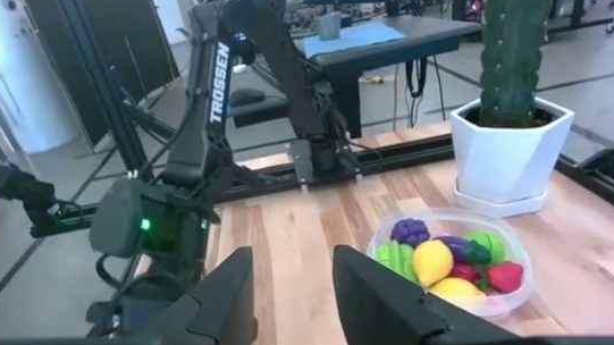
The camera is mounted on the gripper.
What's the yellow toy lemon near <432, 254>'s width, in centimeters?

Best guess: 4.5 centimeters.

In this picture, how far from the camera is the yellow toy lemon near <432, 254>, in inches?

Its depth is about 16.3 inches.

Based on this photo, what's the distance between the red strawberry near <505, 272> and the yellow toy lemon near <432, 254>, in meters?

roughly 0.072 meters

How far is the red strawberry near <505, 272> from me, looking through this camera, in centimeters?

Roughly 38.4 centimeters from the viewpoint.

